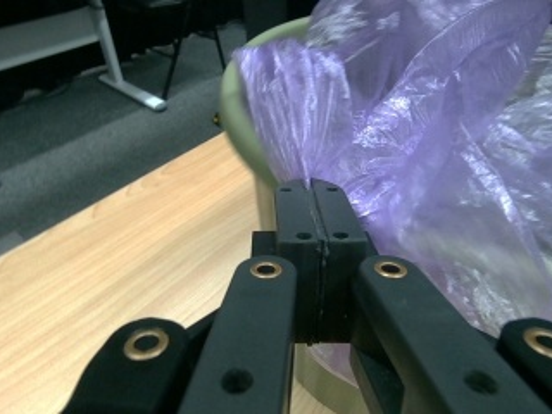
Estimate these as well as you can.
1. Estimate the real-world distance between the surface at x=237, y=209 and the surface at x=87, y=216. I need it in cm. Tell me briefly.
Measured point to point, the surface at x=237, y=209 and the surface at x=87, y=216 are 15.1 cm apart.
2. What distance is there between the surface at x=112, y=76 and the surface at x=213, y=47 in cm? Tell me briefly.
Measured point to point, the surface at x=112, y=76 and the surface at x=213, y=47 are 72.8 cm apart.
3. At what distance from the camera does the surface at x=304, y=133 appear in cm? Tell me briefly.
The distance between the lens and the surface at x=304, y=133 is 12.4 cm.
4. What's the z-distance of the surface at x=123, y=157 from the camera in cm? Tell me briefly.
The depth of the surface at x=123, y=157 is 152.4 cm.
